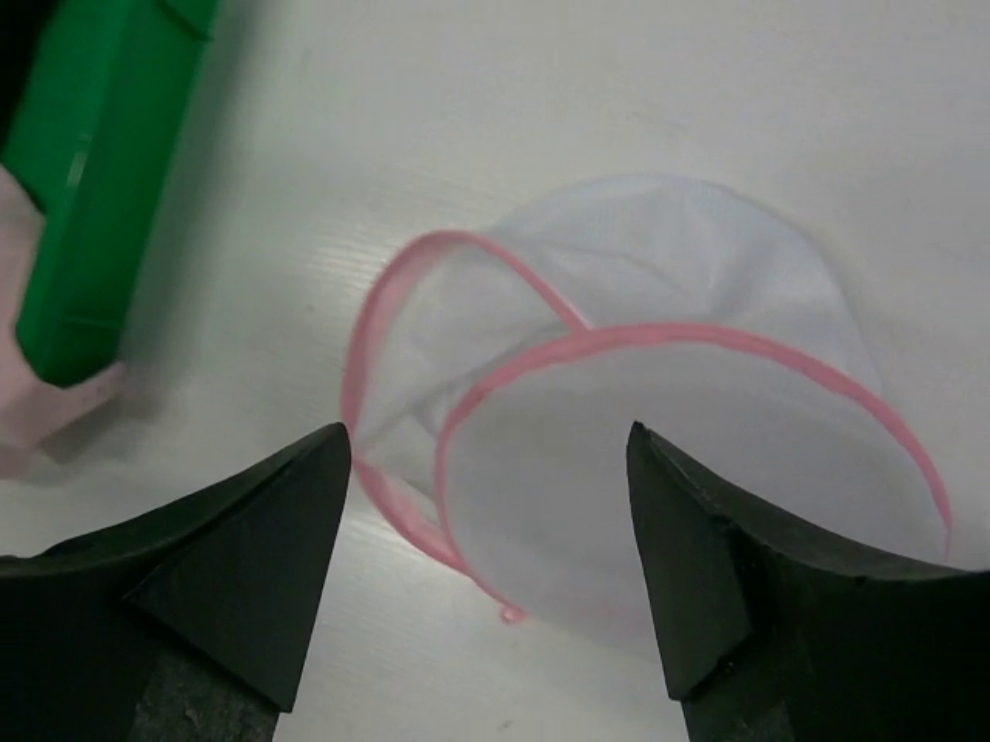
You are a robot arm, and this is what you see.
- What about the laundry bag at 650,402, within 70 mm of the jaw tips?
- no
